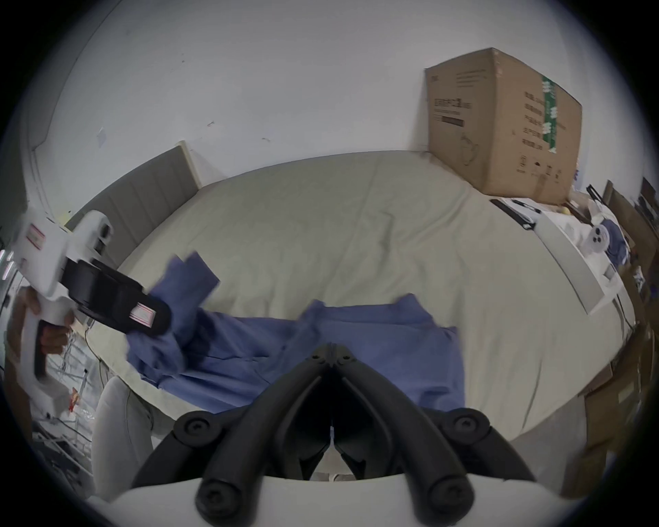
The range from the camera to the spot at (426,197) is 0.476 m.
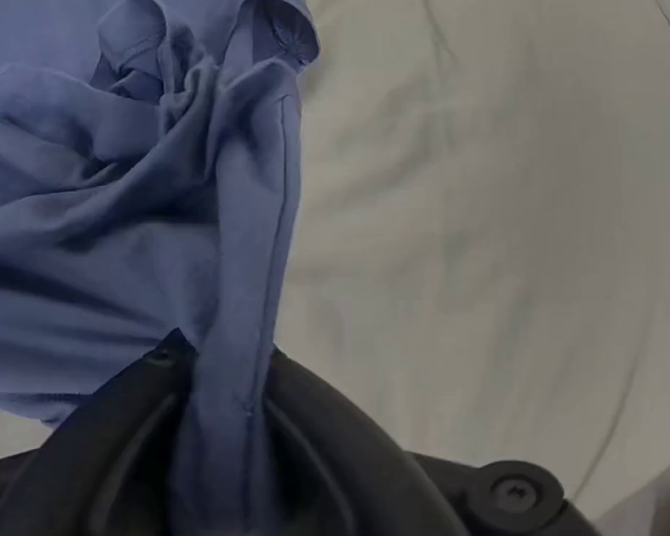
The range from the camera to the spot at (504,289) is 0.191 m.
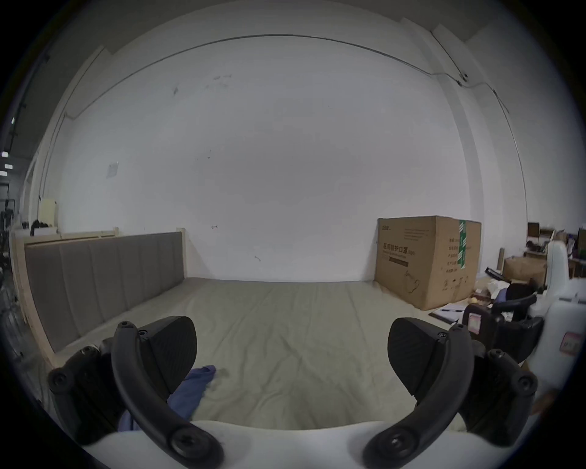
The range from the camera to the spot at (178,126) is 1.126 m.
